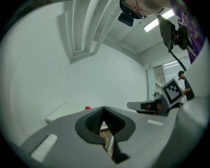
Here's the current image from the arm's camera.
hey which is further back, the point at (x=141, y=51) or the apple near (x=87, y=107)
point at (x=141, y=51)
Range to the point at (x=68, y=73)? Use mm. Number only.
868
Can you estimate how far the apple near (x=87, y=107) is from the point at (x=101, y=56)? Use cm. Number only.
124.1
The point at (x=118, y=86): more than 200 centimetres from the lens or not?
No
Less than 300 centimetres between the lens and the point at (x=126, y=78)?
Yes
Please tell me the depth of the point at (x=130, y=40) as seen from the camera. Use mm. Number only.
1856
